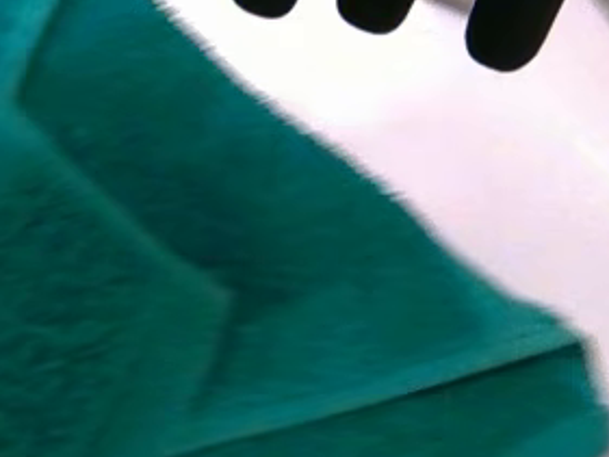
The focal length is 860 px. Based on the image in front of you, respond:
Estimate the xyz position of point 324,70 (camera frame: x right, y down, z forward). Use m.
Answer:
(0.007, -0.059, 0.324)

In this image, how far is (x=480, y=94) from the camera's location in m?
0.394

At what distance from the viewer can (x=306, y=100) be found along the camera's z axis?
308 mm

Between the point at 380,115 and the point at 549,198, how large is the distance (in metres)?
0.096

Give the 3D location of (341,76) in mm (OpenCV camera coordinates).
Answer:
(13, -57, 330)

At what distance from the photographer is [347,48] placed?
34.3 cm

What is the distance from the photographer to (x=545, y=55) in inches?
18.32

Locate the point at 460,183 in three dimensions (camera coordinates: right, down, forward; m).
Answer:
(0.059, -0.018, 0.345)

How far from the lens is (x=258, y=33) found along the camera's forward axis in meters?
0.312

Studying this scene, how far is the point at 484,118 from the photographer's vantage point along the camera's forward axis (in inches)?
15.14

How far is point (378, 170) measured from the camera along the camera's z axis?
314 millimetres

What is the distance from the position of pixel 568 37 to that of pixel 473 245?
0.221 metres

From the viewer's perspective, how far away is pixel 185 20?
289 mm

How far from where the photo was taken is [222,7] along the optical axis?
0.306 m
